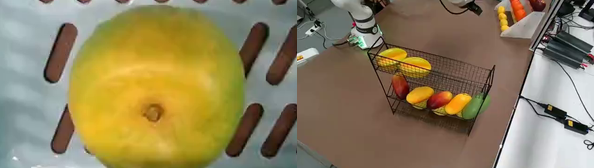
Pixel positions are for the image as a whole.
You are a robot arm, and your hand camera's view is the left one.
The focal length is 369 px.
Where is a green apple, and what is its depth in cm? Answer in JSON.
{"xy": [157, 93], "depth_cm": 14.6}
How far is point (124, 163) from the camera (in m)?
0.157
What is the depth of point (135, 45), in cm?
14.8
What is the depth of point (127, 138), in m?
0.151
